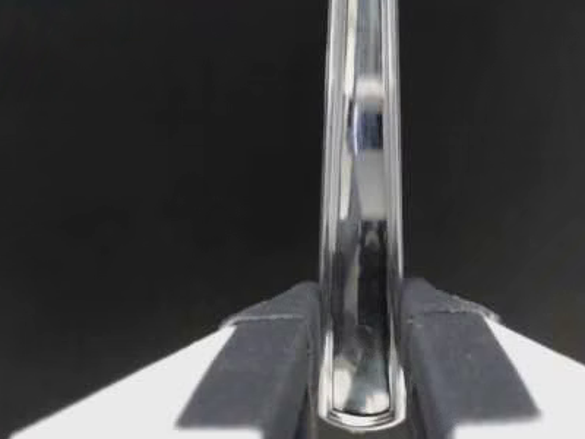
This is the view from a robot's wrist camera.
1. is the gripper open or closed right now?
closed on something
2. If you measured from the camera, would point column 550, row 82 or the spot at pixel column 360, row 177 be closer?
the spot at pixel column 360, row 177
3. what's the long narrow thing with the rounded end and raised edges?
it looks like the handle of a piece of cutlery, but the other end is out of view.
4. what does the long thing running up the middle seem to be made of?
polished metal
